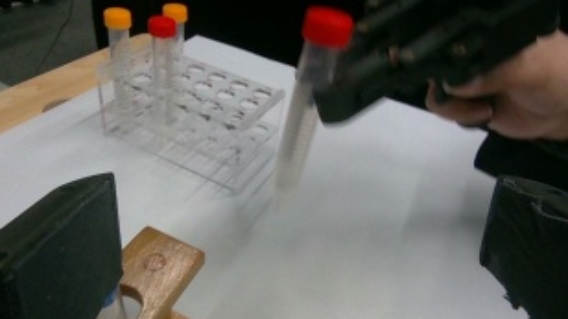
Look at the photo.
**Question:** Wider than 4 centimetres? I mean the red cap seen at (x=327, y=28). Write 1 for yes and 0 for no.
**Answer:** 0

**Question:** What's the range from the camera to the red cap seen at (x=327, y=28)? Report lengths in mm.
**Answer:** approx. 174 millimetres

